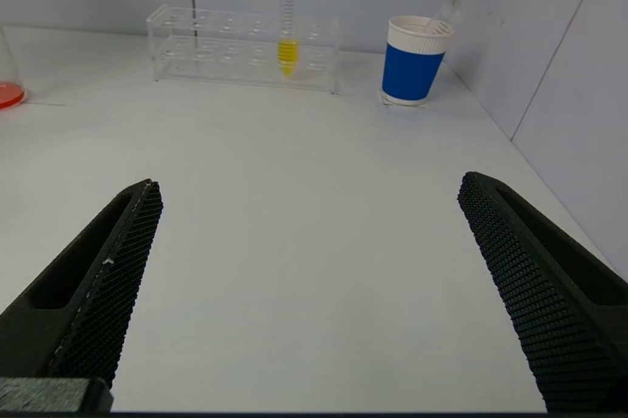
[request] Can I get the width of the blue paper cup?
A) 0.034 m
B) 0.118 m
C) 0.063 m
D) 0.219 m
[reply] C)
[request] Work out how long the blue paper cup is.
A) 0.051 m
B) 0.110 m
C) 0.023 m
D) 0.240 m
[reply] B)
